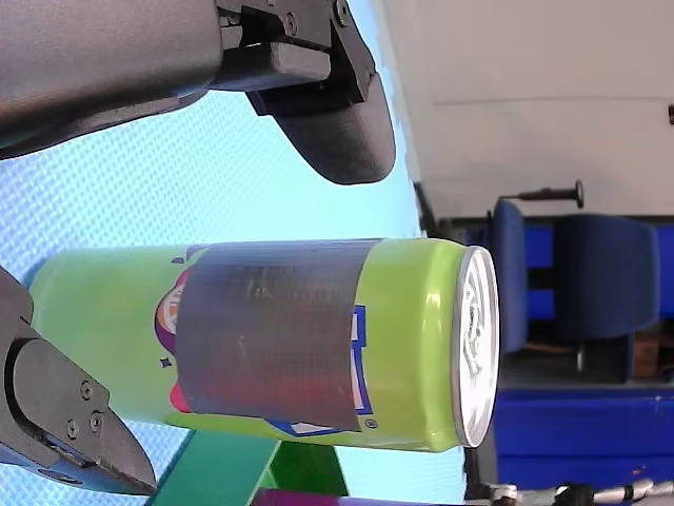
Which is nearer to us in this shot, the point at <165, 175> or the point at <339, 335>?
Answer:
point at <339, 335>
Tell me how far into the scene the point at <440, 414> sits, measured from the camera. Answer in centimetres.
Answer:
16.0
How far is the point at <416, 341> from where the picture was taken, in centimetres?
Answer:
15.8
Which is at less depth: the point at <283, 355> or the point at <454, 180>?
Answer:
point at <283, 355>
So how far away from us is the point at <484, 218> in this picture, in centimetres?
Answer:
262.7
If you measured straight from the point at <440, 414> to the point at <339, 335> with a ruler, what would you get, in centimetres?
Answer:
3.0
